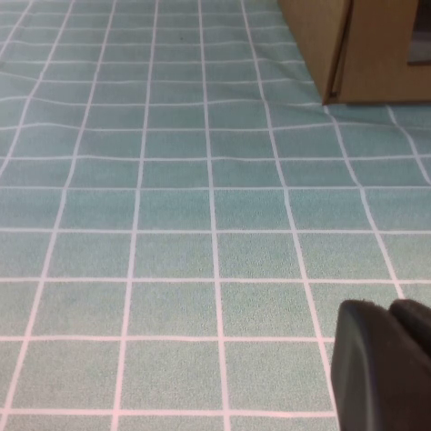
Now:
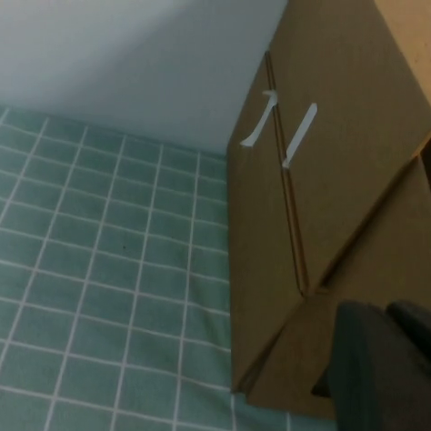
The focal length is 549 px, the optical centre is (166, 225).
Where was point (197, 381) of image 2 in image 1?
[284, 104]
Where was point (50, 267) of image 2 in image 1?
[113, 59]
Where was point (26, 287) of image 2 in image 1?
[95, 72]
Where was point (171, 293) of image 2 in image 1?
[238, 57]
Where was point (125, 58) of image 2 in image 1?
out of view
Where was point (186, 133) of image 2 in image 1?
out of view
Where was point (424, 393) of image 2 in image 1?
on the gripper
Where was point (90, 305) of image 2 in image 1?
[160, 74]
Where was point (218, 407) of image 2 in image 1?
[312, 116]
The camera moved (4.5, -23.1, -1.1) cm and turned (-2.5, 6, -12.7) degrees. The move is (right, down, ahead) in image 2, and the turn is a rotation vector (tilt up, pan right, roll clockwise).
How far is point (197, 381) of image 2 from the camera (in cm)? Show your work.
Same point in image 1: (284, 104)
Lens distortion: small
With the camera's turn undone = (284, 104) rotated by (2.5, -6, 12.7) degrees = (252, 104)
Parallax in y = 104 - 381 = -277 px
Pixels from centre = 104 - 225 = -121 px
Depth = (focal length * move down - pixels from centre * move ahead) / parallax = (549 * (-23.1) - (-121) * (-1.1)) / (-277) = (-12681.9 - 133.1) / (-277) = -12815 / (-277) = 46.3 cm
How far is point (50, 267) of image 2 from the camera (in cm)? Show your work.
Same point in image 1: (113, 59)
Lens distortion: small
With the camera's turn undone = (113, 59) rotated by (2.5, -6, 12.7) degrees = (95, 16)
Parallax in y = 16 - 267 = -251 px
Pixels from centre = 16 - 225 = -209 px
Depth = (focal length * move down - pixels from centre * move ahead) / parallax = (549 * (-23.1) - (-209) * (-1.1)) / (-251) = (-12681.9 - 229.9) / (-251) = -12911.8 / (-251) = 51.4 cm
